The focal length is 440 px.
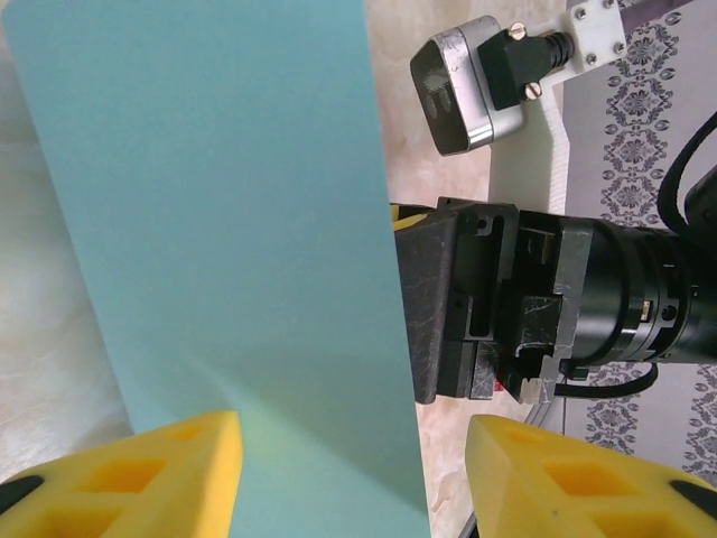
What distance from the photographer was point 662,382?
0.630 meters

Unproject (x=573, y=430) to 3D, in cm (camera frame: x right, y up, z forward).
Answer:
(37.5, -26.7, 73.8)

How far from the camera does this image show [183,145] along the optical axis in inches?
3.31

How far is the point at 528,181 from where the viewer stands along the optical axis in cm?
14.2

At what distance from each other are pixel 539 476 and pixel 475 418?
0.024 metres

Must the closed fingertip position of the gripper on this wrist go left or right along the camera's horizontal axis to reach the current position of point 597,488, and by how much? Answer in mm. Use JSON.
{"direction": "right", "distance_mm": 39}

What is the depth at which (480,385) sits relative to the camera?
0.446 ft

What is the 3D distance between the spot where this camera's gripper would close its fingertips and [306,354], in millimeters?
20

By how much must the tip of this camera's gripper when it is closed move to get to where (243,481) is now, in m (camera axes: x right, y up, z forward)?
(-0.026, -0.015, 0.010)

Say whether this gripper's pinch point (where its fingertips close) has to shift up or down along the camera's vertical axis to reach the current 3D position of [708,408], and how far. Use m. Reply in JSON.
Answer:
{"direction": "down", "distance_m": 0.154}

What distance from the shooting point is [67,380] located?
5.15 inches

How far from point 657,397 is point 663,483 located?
72.2cm

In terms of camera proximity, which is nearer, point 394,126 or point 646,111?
point 394,126

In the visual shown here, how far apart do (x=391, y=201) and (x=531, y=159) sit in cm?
12.4

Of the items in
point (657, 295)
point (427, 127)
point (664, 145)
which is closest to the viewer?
point (657, 295)

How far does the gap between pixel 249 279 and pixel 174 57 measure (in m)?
0.043

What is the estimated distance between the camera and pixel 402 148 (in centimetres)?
26.1

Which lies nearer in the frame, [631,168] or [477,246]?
[477,246]

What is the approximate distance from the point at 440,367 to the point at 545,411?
579 millimetres

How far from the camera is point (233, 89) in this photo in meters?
0.080

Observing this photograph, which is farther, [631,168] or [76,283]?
[631,168]

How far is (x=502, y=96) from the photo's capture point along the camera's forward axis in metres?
0.131

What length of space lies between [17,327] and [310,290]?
89 millimetres

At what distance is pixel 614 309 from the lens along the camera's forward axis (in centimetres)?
14.0

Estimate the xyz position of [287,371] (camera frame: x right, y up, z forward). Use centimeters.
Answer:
(-1.4, -2.1, 9.5)

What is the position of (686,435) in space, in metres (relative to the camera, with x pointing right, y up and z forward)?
(0.486, -0.236, 0.632)

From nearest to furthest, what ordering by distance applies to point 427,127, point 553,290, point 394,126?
1. point 553,290
2. point 394,126
3. point 427,127
